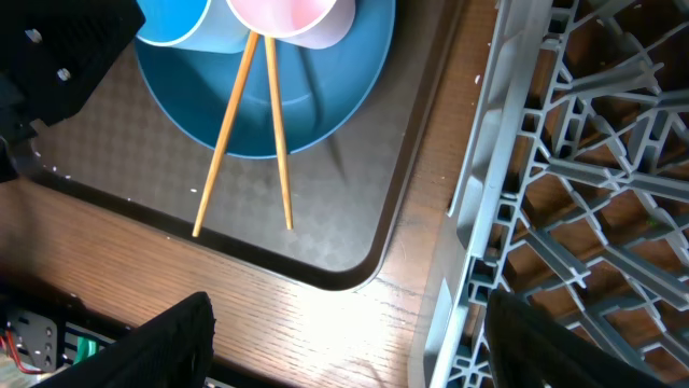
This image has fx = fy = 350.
(1) The dark brown serving tray @ (115, 157) sits toward which compass direction, west or east, if this photo was taken with the camera level and looking north?
Solution: west
(2) Sliding the light-blue cup @ (209, 33) straight sideways out of the frame, which way is the shorter trip, left or right?
Solution: left
